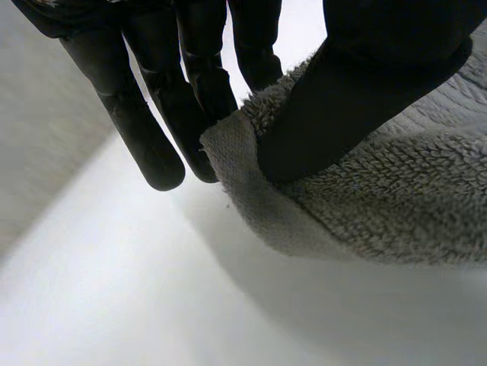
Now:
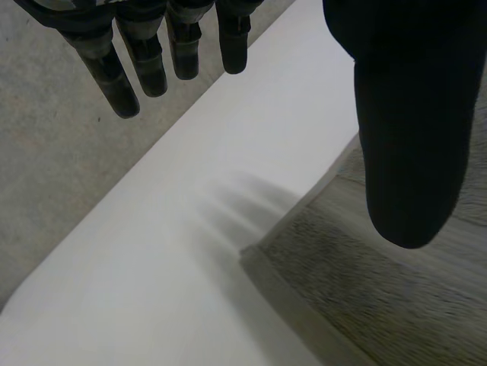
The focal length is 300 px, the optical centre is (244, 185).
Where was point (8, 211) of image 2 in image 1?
out of view
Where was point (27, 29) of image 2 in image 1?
out of view
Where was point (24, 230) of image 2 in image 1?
out of view
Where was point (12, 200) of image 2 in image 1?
out of view
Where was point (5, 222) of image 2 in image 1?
out of view
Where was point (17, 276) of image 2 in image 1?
out of view
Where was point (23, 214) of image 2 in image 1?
out of view
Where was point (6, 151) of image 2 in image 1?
out of view
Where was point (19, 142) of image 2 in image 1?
out of view
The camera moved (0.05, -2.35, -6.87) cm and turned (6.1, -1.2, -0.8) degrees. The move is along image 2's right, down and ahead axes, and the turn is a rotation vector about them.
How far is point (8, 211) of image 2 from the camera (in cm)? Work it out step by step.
Same point in image 1: out of view, so can't triangulate
Estimated depth ≈ 48.5 cm
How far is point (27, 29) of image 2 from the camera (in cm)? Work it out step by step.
Same point in image 1: out of view, so can't triangulate
Estimated depth ≈ 43.2 cm
